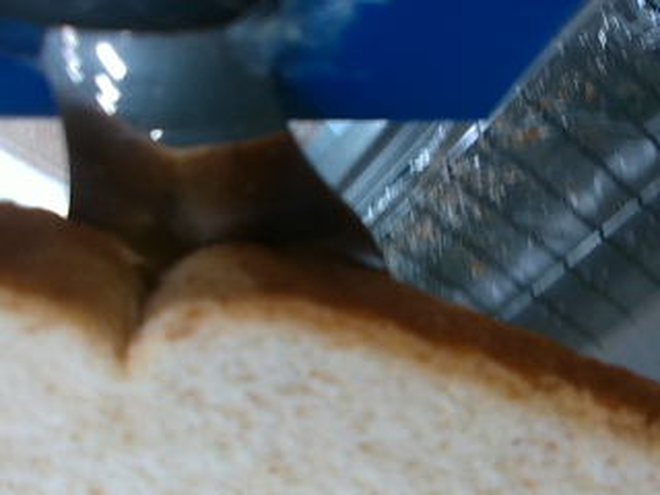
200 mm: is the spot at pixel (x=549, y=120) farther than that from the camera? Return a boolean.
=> true
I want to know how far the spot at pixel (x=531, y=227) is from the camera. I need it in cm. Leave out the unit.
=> 32.1
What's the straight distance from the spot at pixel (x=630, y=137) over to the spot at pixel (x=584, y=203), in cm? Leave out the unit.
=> 3.7
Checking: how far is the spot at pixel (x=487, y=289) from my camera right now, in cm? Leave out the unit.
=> 33.9
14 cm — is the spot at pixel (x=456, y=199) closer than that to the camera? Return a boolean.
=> false
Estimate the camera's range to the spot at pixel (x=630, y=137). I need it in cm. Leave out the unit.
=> 29.4
